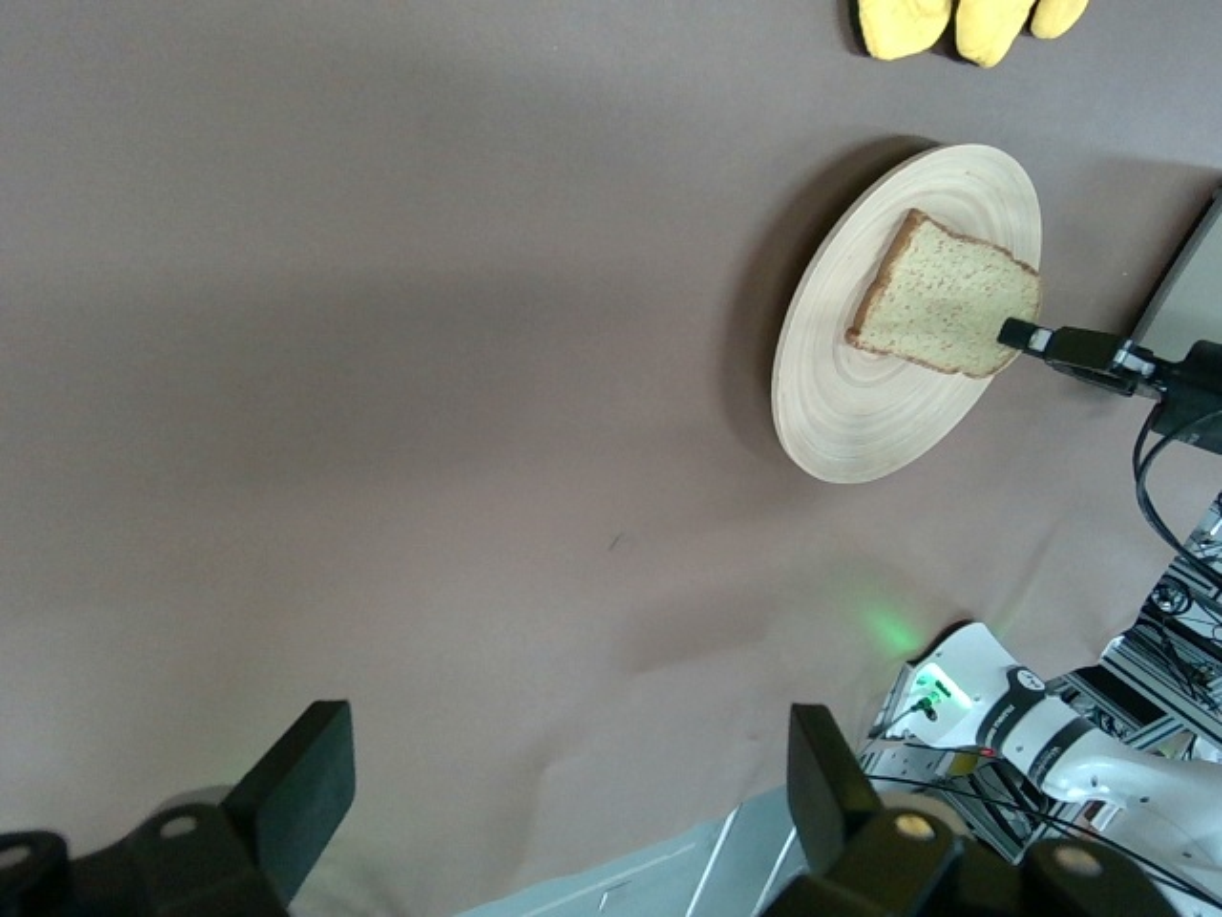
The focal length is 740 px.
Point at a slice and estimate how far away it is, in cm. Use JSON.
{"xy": [940, 300], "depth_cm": 63.0}
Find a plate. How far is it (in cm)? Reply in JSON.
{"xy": [860, 415], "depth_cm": 68.6}
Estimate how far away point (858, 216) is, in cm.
53.3
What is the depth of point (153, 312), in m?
0.382
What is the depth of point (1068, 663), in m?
1.468
